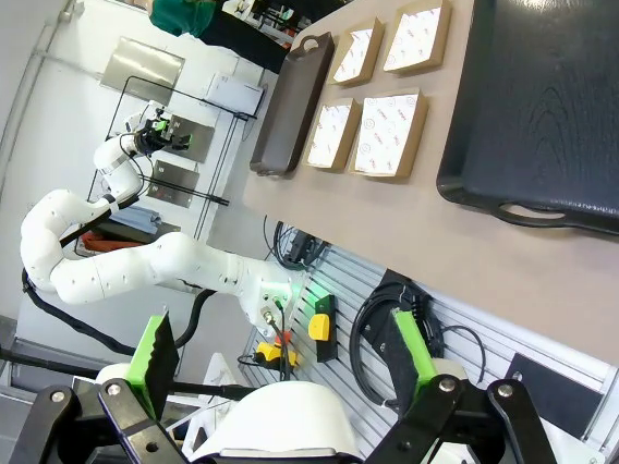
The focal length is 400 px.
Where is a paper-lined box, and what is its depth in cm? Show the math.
Position in the image: (334, 126)
Edges: (321, 168), (343, 99)
Size in the image = √((343 - 321)² + (168 - 99)²) = 72 px
True size ≈ 14.5 cm
Depth = focal length × true size / size in the image = 400 × 14.5 / 72 = 80.6 cm
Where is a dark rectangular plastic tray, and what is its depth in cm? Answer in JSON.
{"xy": [533, 139], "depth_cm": 37.3}
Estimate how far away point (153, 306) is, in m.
4.146
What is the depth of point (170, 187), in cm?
432.0
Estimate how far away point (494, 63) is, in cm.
44.6
